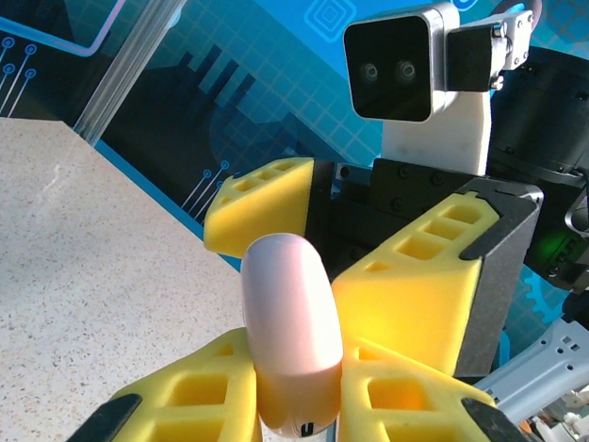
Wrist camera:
[request] What's the depth of the case at (290, 326) in this frame? A rough figure will do.
[reply] Approx. 7cm
[request] What distance is point (226, 344) from the camera at? A rough figure will do.
[reply] Approx. 8cm
[request] Which has the lower depth value, point (471, 321) or point (208, 175)?
[reply] Point (471, 321)
[request] Estimate the distance from the camera to point (269, 68). A rough figure will do.
[reply] Approx. 70cm
